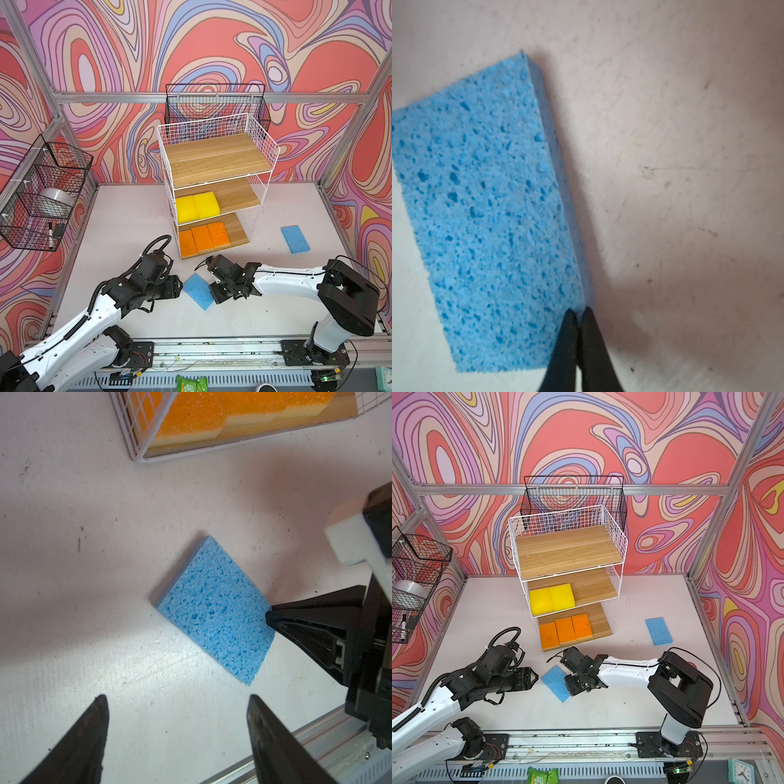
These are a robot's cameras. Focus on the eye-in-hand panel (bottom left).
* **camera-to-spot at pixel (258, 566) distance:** 9.2 inches
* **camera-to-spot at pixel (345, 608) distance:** 7.0 inches
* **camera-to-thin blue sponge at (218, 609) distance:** 7.7 inches
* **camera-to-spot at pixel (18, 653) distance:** 5.4 inches
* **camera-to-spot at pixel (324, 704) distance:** 11.8 inches
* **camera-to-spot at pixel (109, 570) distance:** 6.4 inches
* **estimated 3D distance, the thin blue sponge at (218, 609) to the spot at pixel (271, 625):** 2.5 inches
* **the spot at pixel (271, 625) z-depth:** 8.9 inches
